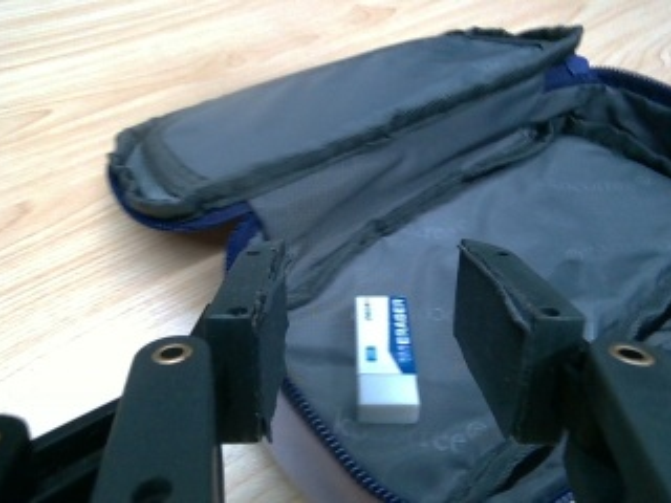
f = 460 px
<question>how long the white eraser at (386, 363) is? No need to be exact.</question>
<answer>4 cm.</answer>
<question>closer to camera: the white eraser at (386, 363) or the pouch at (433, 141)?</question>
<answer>The white eraser.</answer>
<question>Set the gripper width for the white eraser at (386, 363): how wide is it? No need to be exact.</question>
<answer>2 cm.</answer>
